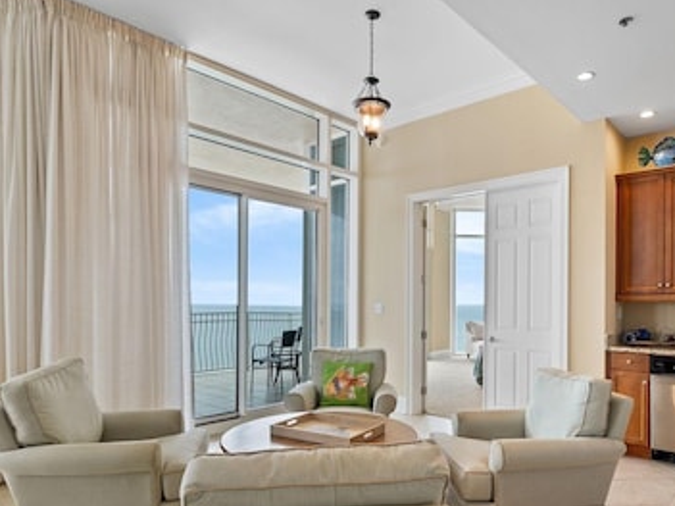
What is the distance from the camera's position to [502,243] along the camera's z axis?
491 cm

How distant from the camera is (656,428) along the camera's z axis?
12.3 feet

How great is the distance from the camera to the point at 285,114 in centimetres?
558

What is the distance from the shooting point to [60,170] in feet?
12.3

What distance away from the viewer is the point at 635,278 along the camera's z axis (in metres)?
4.28

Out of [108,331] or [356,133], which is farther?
[356,133]

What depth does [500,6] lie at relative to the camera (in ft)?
8.97

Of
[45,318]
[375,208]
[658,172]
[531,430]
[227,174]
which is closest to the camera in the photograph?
[531,430]

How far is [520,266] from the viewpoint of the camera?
15.6 feet

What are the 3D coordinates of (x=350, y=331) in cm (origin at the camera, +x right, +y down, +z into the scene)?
(19, 100, 601)

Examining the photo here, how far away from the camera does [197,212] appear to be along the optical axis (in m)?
4.80

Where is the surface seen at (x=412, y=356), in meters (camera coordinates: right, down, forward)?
(0.88, 1.21, 5.47)

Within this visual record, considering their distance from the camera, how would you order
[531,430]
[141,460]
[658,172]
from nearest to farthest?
[141,460], [531,430], [658,172]

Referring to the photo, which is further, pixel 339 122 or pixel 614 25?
pixel 339 122

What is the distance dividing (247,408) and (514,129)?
12.7 feet

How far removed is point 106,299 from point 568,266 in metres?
3.89

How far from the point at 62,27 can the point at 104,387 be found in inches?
104

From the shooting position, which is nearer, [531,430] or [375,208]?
[531,430]

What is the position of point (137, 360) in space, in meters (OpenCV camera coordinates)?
(-1.60, 0.89, 4.00)

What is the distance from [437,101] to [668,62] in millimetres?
2437

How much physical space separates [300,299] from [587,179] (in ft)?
10.5

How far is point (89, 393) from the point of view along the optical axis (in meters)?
2.84

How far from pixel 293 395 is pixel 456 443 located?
1615 millimetres
